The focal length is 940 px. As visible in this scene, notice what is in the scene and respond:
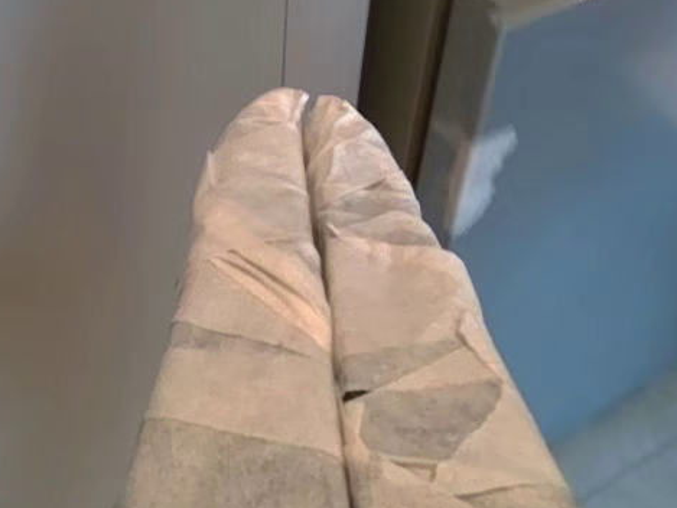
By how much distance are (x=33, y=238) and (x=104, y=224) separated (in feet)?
0.160

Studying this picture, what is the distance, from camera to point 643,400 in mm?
1331

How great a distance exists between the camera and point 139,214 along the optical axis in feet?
1.952

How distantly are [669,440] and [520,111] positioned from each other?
0.796 metres

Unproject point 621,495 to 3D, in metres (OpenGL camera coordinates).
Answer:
(0.344, -0.297, -1.235)

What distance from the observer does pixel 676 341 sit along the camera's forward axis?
125.2 centimetres

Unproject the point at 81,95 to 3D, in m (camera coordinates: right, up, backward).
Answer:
(-0.143, 0.088, -0.502)

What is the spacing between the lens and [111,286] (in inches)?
24.66

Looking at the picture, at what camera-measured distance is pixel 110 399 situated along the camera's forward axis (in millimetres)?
713

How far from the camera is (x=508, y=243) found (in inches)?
30.08

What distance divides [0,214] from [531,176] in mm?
389

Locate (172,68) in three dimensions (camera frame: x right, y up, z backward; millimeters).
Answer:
(-97, 108, -531)

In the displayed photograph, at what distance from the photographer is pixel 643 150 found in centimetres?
80.0

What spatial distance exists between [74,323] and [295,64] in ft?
0.754

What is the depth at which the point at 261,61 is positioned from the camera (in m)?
0.576

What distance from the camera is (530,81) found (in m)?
0.623
